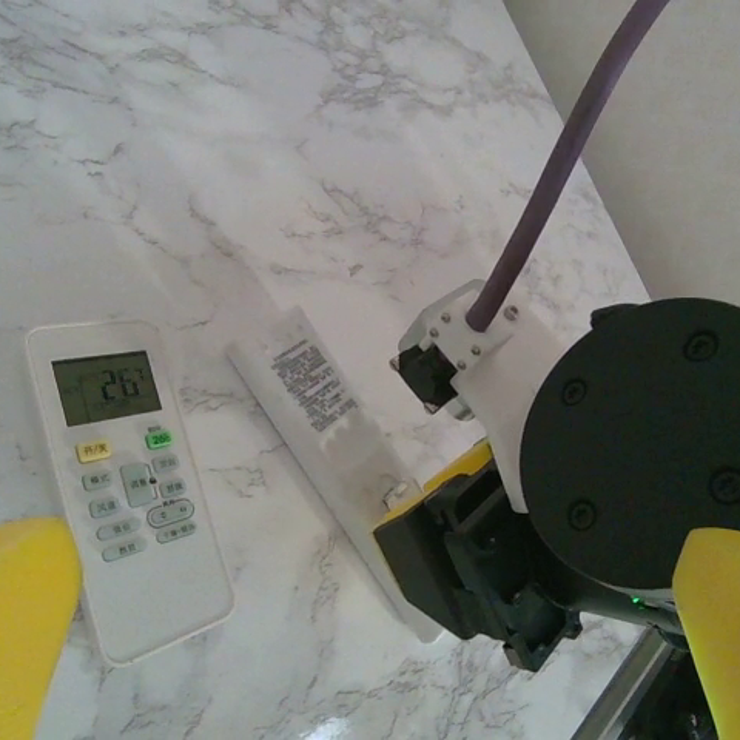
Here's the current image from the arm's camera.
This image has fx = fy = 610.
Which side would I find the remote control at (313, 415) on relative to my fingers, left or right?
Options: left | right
left

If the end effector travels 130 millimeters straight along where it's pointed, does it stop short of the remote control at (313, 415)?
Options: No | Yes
Yes

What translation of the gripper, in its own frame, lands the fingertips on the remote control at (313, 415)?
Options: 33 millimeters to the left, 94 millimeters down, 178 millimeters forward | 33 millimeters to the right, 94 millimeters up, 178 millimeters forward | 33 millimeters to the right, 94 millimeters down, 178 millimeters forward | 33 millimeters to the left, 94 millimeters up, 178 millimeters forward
33 millimeters to the left, 94 millimeters down, 178 millimeters forward

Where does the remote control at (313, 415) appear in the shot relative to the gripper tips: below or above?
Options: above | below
above

